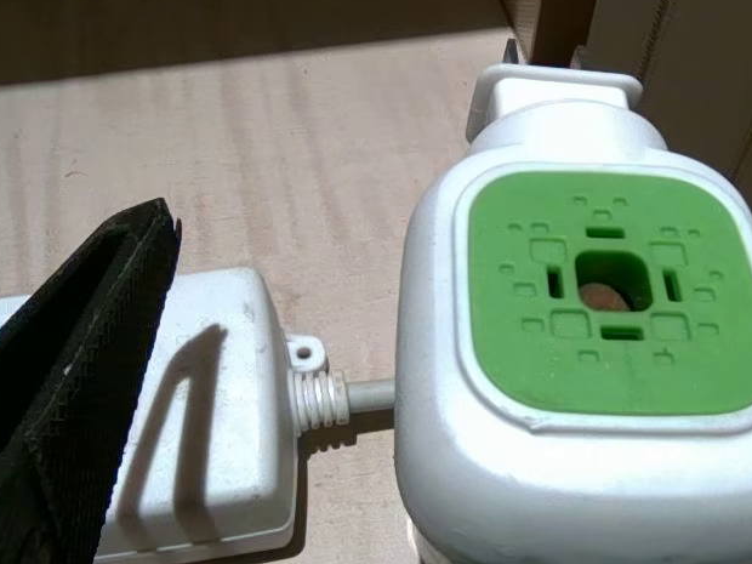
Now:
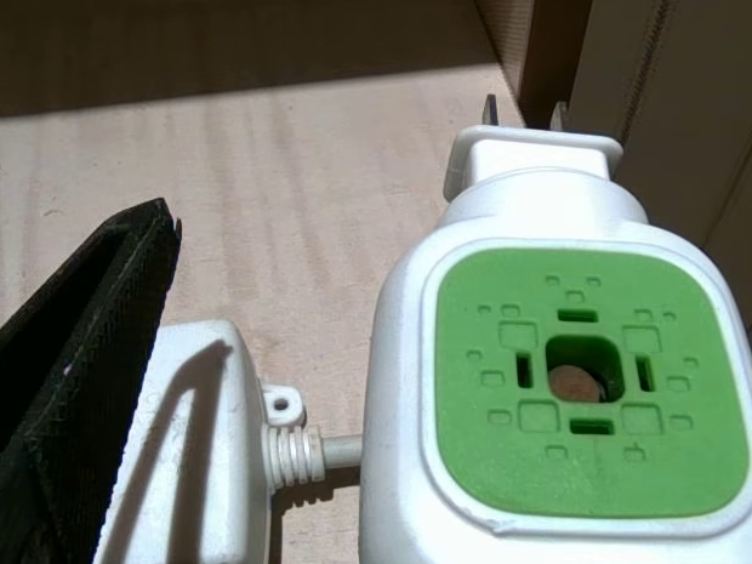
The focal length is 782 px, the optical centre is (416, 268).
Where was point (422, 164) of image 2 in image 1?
[437, 125]
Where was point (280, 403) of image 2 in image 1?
[303, 351]
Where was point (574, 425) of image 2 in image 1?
[605, 331]
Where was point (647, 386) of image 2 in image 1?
[674, 297]
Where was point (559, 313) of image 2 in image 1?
[587, 231]
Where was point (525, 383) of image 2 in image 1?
[556, 295]
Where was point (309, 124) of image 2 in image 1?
[325, 87]
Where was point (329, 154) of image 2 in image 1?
[345, 116]
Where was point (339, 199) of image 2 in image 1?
[355, 159]
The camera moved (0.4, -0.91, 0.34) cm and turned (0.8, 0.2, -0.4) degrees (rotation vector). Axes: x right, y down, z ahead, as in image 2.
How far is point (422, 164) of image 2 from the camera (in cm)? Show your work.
Same point in image 1: (437, 125)
Lens distortion: small
With the camera's turn undone = (437, 125) rotated by (-0.8, -0.2, 0.4) degrees = (435, 136)
Parallax in y = 136 - 164 = -28 px
Pixels from centre = 136 - 268 = -132 px
Depth = (focal length * move down - pixels from centre * move ahead) / parallax = (782 * (-0.91) - (-132) * 0.34) / (-28) = (-711.62 - (-44.88)) / (-28) = -666.74 / (-28) = 23.8 cm
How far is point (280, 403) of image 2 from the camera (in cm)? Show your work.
Same point in image 1: (303, 351)
Lens distortion: small
With the camera's turn undone = (303, 351) rotated by (-0.8, -0.2, 0.4) degrees = (299, 361)
Parallax in y = 361 - 403 = -42 px
Pixels from centre = 361 - 268 = 93 px
Depth = (focal length * move down - pixels from centre * move ahead) / parallax = (782 * (-0.91) - 93 * 0.34) / (-42) = (-711.62 - 31.62) / (-42) = -743.24 / (-42) = 17.7 cm
